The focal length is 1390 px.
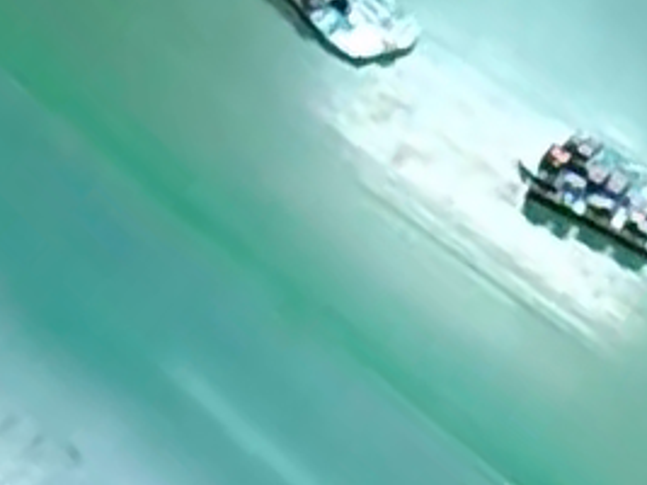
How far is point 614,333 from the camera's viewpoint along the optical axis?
52.7cm

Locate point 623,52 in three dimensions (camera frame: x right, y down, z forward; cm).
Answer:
(15.0, -9.4, 69.7)

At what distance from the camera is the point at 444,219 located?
558 millimetres

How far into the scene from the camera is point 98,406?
464 millimetres

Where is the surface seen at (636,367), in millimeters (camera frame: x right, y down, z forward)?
(116, 46, 515)

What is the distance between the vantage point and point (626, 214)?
0.561 m

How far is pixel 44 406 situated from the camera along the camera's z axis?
18.24 inches

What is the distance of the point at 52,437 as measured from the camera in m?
0.452

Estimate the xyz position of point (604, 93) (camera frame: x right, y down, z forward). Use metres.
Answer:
(0.132, -0.070, 0.657)

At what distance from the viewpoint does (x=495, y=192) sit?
0.580 meters

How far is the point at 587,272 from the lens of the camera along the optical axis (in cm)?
55.2

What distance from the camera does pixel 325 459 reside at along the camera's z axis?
1.515 ft
